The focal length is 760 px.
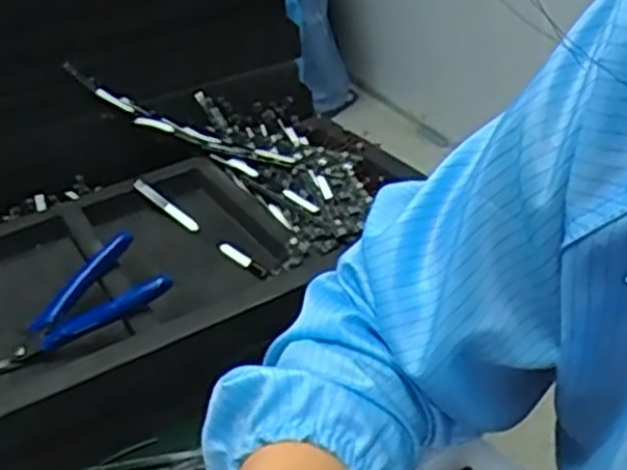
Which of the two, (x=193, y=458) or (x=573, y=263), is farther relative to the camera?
(x=193, y=458)

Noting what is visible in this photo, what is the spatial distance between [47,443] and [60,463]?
0.70 inches

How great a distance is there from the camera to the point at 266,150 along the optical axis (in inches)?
25.76

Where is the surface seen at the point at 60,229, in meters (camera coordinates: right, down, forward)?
(-0.205, -0.004, 0.618)

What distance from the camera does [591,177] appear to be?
0.249 metres

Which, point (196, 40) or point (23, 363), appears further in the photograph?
point (196, 40)

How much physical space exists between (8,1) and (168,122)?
0.172m

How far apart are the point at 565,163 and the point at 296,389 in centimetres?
13.6

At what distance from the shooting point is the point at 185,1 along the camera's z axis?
26.76 inches

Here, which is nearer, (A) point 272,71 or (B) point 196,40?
(B) point 196,40

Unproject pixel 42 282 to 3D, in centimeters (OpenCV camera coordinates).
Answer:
(-20.5, 3.6, 57.6)

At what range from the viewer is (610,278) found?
25.7 centimetres

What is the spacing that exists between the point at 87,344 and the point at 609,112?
1.167 ft

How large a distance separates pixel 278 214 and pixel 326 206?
4.3 centimetres

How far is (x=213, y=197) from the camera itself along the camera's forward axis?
2.125ft

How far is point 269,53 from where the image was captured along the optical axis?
786 mm

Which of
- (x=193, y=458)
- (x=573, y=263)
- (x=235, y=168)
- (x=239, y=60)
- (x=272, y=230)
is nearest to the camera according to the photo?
(x=573, y=263)

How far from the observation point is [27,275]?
0.586m

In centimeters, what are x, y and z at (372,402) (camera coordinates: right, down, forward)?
(2.4, 6.9, 31.3)

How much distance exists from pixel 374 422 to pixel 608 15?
175 mm

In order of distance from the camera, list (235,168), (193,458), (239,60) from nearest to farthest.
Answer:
1. (193,458)
2. (235,168)
3. (239,60)

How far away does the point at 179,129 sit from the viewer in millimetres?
686

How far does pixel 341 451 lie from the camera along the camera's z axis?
0.965 ft
